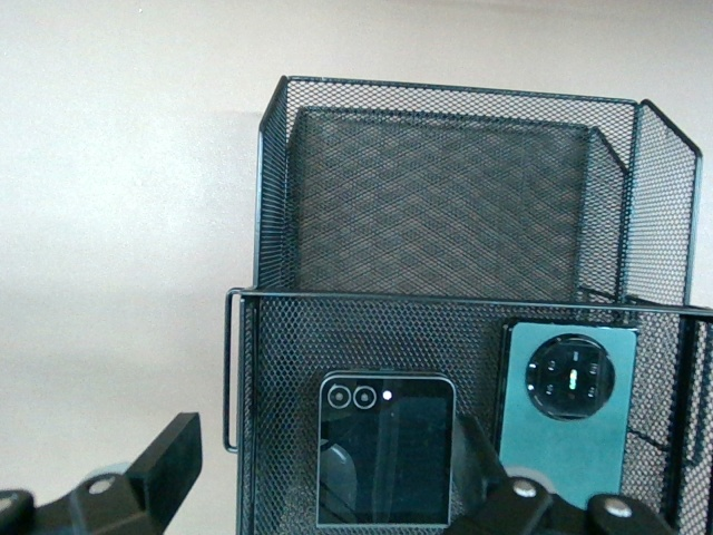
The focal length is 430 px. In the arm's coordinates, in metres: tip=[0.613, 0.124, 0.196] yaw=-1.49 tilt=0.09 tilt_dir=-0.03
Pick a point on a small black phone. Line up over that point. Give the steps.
Small black phone: pixel (386, 448)
Going straight down, the gripper lands at: (336, 380)
Offset right in the picture ≈ 0.026 m
Offset up in the picture ≈ -0.038 m
Picture right, in the arm's axes = (cos(yaw), sin(yaw)) = (cos(-1.49), sin(-1.49)) = (0.081, -0.997)
Picture up, in the arm's axes = (-sin(yaw), cos(yaw)) = (0.997, 0.081)
Move = offset right · picture right + offset up · picture up = 0.026 · (0.081, -0.997) + (-0.038) · (0.997, 0.081) = (-0.036, -0.029) m
Target = tip + move = (0.613, 0.124) + (-0.036, -0.029) = (0.577, 0.095) m
Length of the move = √((-0.036)² + (-0.029)²) = 0.046 m
Lined up to begin with (within 0.02 m)? 0.046 ≥ 0.02, so no
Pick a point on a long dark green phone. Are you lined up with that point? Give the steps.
Long dark green phone: pixel (569, 414)
Going straight down, the gripper lands at: (336, 380)
Offset right in the picture ≈ 0.123 m
Offset up in the picture ≈ -0.021 m
Picture right, in the arm's axes = (cos(yaw), sin(yaw)) = (cos(-1.49), sin(-1.49)) = (0.081, -0.997)
Picture up, in the arm's axes = (-sin(yaw), cos(yaw)) = (0.997, 0.081)
Move = offset right · picture right + offset up · picture up = 0.123 · (0.081, -0.997) + (-0.021) · (0.997, 0.081) = (-0.011, -0.124) m
Target = tip + move = (0.613, 0.124) + (-0.011, -0.124) = (0.602, 0.000) m
Length of the move = √((-0.011)² + (-0.124)²) = 0.124 m
Lined up (within 0.02 m)? 0.124 ≥ 0.02, so no
